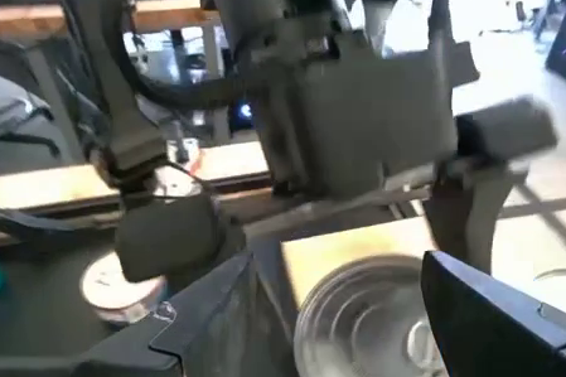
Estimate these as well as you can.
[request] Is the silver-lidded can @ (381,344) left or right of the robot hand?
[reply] right
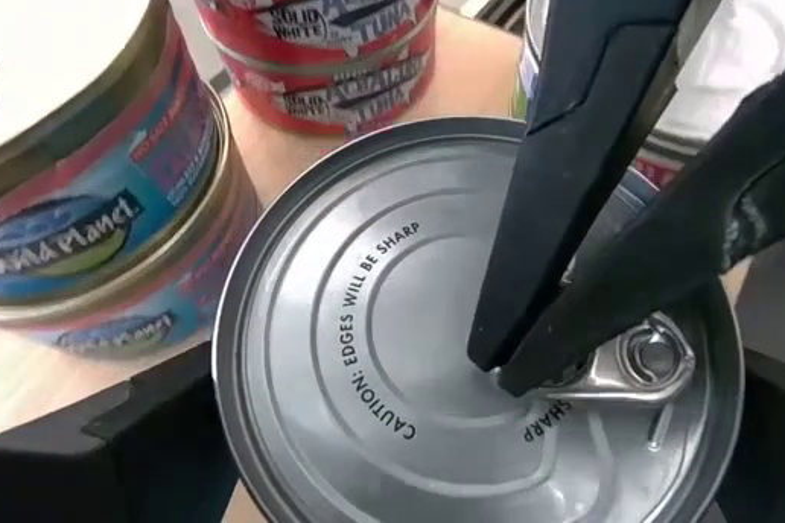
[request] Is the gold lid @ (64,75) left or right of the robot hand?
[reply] left
